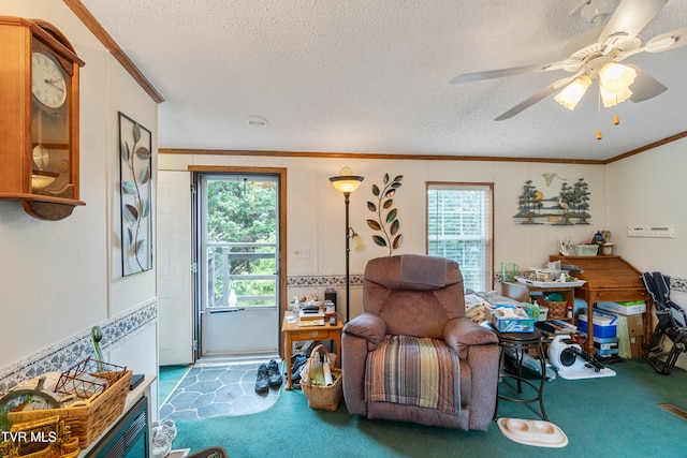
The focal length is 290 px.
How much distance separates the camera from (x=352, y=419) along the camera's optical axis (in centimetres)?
210

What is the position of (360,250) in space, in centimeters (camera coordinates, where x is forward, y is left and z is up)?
(329, -19, -24)

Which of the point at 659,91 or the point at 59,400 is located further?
the point at 659,91

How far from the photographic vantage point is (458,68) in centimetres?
158

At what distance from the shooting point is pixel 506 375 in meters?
2.45

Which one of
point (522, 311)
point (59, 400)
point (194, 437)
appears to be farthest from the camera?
point (522, 311)

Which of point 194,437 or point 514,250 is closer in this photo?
point 194,437

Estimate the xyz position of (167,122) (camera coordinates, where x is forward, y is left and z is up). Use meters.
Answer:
(2.36, 1.44, 0.87)

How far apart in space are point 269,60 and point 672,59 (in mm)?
2153

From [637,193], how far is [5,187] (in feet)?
15.9

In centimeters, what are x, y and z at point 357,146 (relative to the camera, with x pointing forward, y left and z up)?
(301, -15, 86)

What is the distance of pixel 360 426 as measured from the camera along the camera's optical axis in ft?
6.64

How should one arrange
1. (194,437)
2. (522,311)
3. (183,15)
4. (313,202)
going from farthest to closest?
(313,202) → (522,311) → (194,437) → (183,15)

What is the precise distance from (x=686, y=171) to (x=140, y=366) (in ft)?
15.7

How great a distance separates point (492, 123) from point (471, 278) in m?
1.85

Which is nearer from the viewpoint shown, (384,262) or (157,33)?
(157,33)

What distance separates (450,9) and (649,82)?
933 mm

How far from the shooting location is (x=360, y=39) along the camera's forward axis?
4.47 feet

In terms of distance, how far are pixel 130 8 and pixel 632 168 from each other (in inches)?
183

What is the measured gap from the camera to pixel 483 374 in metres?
1.88

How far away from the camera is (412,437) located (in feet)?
6.28

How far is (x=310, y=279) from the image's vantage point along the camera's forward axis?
323 centimetres

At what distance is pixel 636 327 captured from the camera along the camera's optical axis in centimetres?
307
